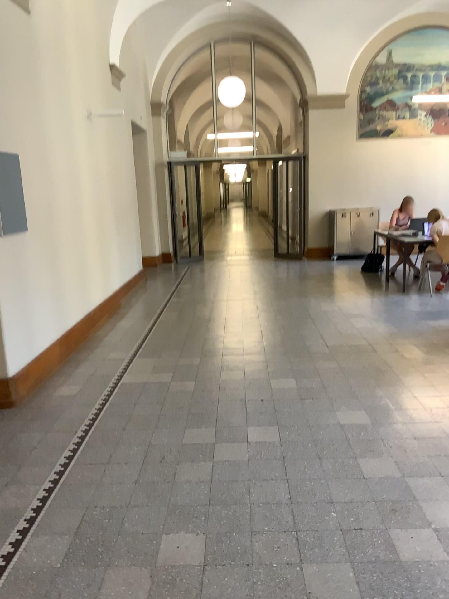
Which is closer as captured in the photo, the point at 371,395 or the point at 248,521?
the point at 248,521

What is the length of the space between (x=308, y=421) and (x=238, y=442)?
1.73 ft

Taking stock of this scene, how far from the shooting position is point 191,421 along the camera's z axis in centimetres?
335

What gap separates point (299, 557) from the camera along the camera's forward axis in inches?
81.8

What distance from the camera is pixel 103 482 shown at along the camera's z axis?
2676 millimetres

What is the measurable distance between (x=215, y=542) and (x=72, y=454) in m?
1.18

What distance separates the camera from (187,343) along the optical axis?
16.3ft

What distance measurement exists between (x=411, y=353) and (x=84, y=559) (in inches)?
129

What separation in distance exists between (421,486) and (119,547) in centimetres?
150

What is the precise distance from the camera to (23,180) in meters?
3.89

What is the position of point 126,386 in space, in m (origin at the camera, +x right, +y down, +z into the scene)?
(-0.78, 0.75, 3.98)

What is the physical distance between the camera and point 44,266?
432 cm

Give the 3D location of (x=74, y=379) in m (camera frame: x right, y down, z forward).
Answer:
(-1.25, 0.73, 4.20)

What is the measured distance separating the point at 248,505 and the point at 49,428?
1.58m

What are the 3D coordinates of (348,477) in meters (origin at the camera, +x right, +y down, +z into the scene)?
(0.66, 0.97, 2.62)

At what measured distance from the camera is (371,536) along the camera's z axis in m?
2.17

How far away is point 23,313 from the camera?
391cm

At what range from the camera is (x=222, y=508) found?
2404mm

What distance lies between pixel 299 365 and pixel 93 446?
1.95 meters
